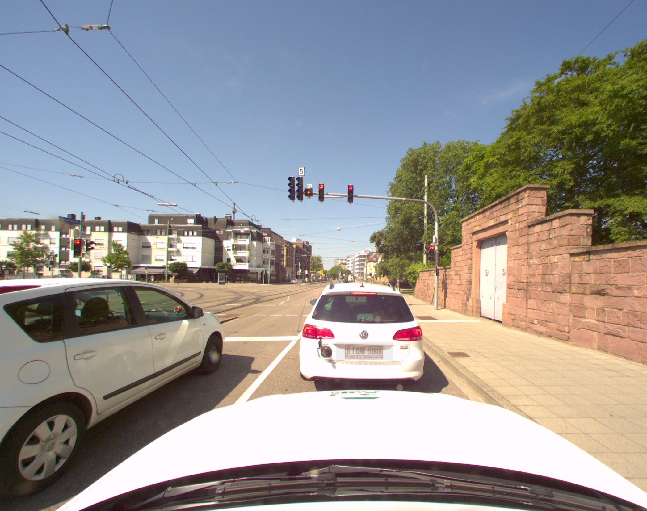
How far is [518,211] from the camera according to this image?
798cm

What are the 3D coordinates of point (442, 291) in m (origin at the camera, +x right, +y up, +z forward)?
(6.32, -1.86, 15.26)

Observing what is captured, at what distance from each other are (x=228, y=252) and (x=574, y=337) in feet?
240

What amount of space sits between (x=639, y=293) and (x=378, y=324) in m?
4.51

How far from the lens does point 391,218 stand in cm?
2839

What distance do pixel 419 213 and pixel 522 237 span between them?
17.6 metres

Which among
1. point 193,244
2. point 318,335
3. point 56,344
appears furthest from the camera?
point 193,244

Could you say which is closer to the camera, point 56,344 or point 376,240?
point 56,344

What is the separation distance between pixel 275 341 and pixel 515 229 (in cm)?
722

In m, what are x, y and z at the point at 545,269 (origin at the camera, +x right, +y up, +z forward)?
(5.33, -0.33, 6.70)

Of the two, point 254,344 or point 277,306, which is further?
point 277,306

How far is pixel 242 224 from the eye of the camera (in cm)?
7690

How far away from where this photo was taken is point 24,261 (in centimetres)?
5826

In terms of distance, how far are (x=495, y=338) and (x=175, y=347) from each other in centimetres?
654

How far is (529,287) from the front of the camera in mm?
7335

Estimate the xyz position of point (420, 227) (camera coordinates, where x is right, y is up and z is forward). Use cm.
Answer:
(880, 242, 2631)

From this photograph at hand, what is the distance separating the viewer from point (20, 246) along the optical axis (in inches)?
2272

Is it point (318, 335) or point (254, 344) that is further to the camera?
point (254, 344)

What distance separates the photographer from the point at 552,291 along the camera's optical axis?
640cm

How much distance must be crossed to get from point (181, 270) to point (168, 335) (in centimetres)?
6501

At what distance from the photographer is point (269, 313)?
42.0 feet

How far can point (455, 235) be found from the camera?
19878 millimetres

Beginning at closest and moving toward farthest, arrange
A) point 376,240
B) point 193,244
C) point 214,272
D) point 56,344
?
point 56,344, point 376,240, point 193,244, point 214,272
